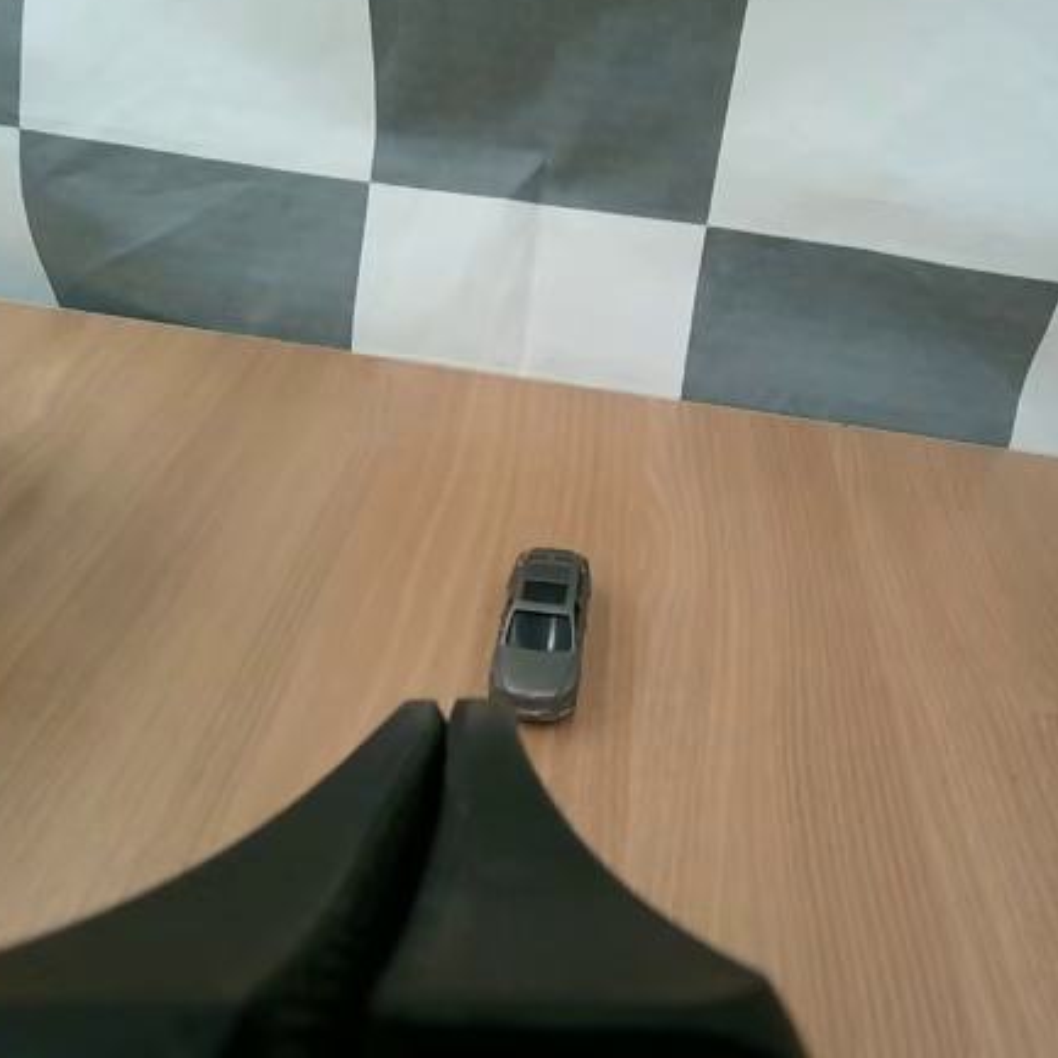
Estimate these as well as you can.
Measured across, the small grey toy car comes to 2.6 cm.
